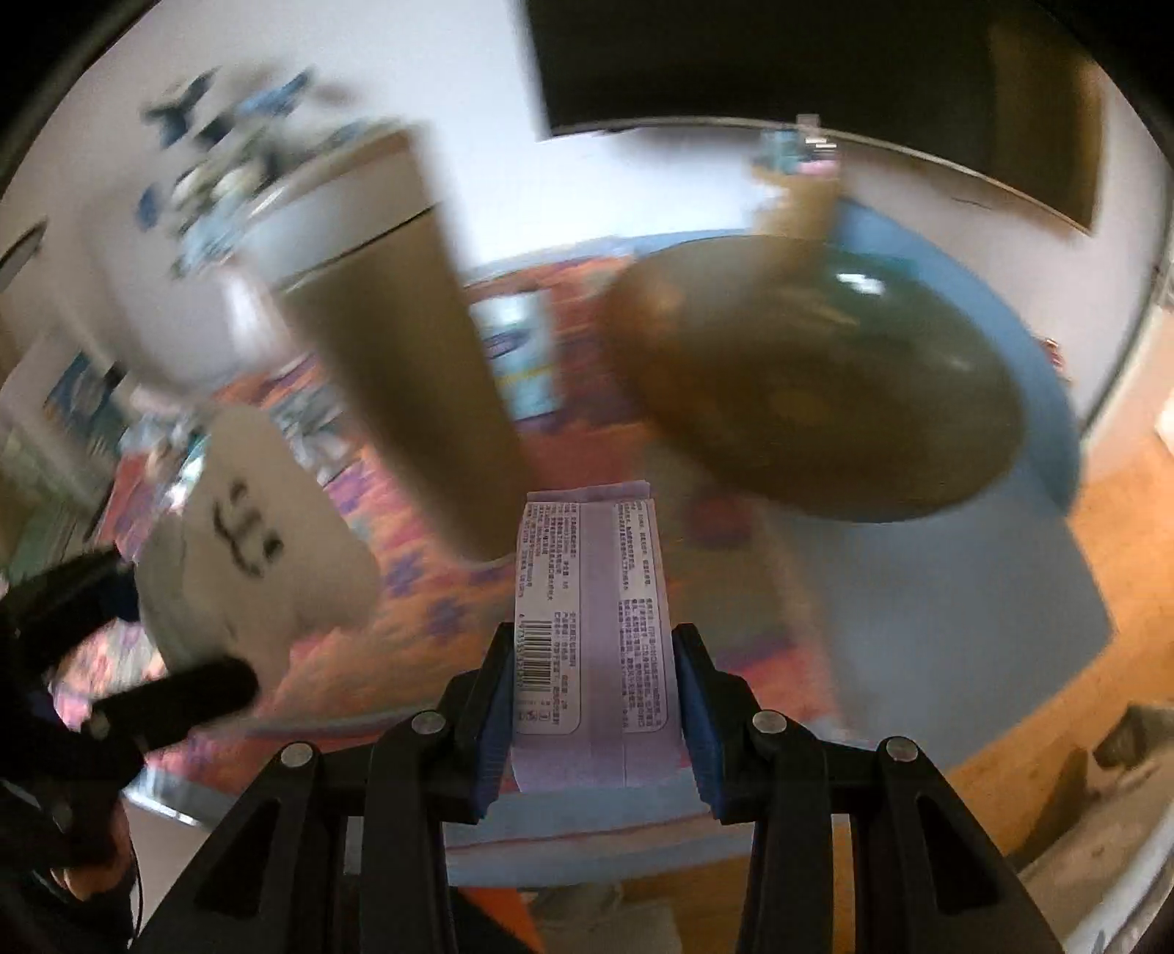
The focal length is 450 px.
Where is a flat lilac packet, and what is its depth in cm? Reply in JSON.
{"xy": [593, 624], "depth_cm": 10.8}
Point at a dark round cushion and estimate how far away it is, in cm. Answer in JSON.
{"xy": [830, 397], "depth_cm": 27.6}
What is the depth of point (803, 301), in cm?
31.7
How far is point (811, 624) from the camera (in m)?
0.19
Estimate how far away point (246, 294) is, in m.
0.33
